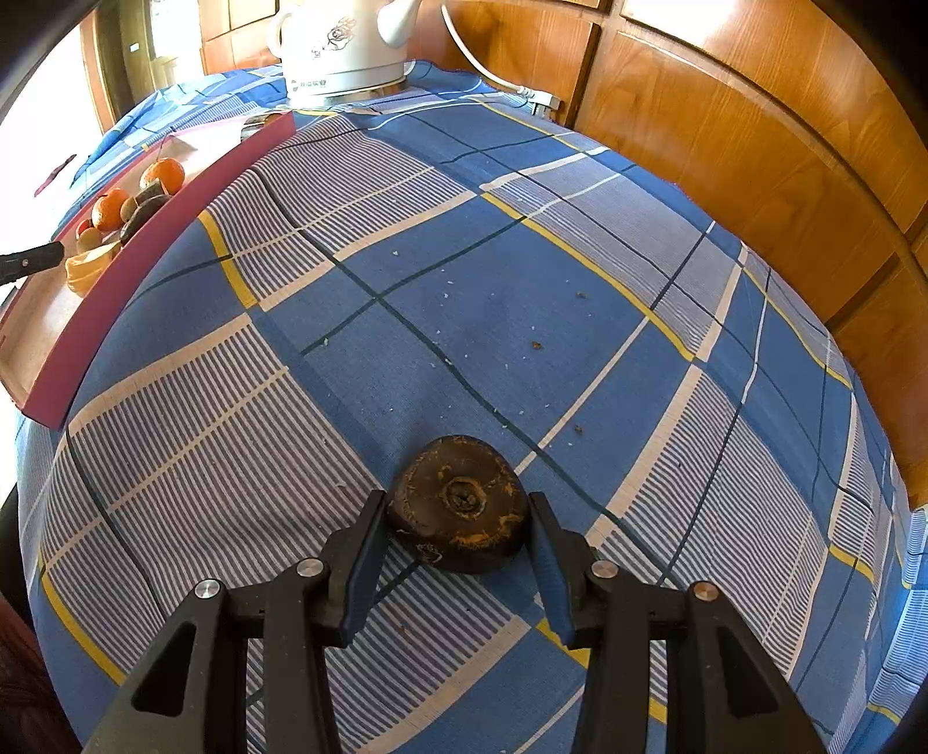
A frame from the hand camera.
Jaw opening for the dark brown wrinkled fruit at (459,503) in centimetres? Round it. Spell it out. four centimetres
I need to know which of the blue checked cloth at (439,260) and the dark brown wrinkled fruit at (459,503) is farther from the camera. the blue checked cloth
